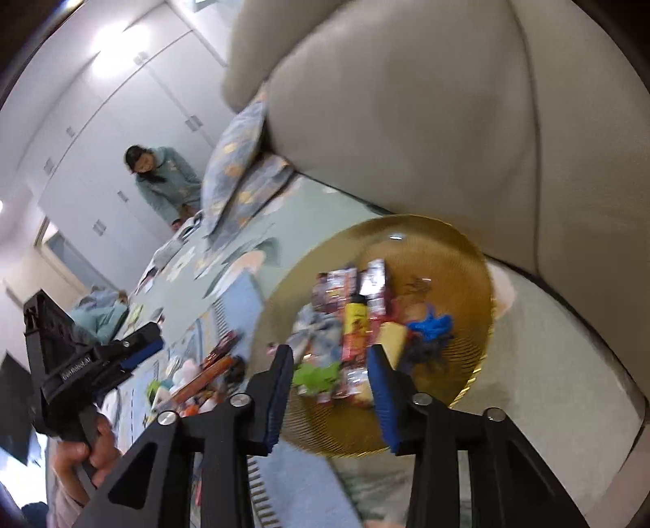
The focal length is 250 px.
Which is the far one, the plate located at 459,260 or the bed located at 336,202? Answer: The bed is more distant.
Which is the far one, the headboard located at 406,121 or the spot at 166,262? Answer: The spot at 166,262 is more distant.
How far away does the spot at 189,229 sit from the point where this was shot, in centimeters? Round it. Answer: It's 123 cm away.
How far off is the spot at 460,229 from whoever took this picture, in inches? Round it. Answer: Roughly 10 in from the viewpoint.
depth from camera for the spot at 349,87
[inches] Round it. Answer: Its depth is about 10 in.
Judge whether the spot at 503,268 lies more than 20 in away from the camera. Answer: no
